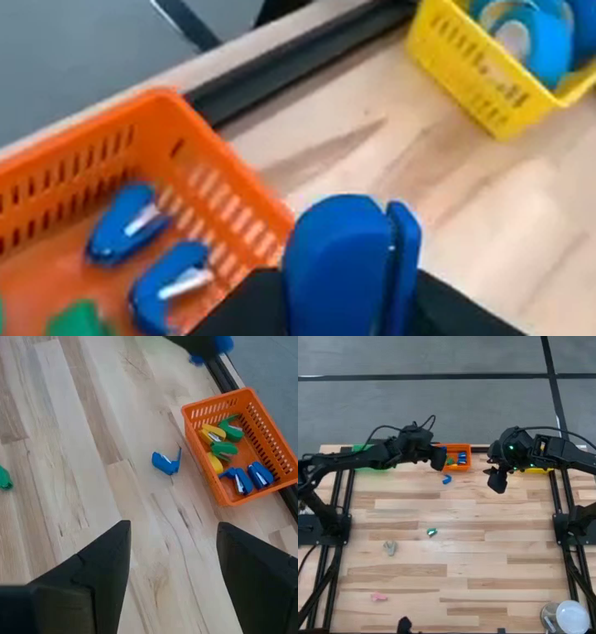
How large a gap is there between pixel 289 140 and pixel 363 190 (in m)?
0.049

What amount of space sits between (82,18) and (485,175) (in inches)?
51.04

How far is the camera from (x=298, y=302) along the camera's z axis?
0.317 ft

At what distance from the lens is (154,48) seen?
1.564 m

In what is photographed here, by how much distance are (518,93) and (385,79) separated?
81 mm

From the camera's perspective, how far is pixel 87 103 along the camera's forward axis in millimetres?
1414

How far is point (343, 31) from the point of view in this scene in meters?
0.437

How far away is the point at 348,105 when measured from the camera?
1.380 feet

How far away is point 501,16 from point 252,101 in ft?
0.622

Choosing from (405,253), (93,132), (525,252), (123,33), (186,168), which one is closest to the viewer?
(405,253)

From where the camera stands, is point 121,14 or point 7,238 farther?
point 121,14

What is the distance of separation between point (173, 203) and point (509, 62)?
0.216 m

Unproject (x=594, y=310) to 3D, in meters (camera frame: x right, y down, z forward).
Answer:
(0.167, 0.080, 0.399)

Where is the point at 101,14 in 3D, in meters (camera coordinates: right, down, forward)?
(-0.438, -0.342, 1.566)

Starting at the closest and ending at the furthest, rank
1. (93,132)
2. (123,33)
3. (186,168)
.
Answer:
(93,132), (186,168), (123,33)

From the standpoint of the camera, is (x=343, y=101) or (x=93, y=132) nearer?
(x=93, y=132)

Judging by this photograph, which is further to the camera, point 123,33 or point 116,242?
point 123,33

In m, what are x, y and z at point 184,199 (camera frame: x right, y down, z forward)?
(-0.050, 0.014, 0.310)

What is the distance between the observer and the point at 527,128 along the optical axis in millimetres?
473

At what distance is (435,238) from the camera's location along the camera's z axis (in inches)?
15.14

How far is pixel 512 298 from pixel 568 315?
0.037m

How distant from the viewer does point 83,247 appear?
11.63 inches

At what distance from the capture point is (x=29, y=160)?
25.4 cm
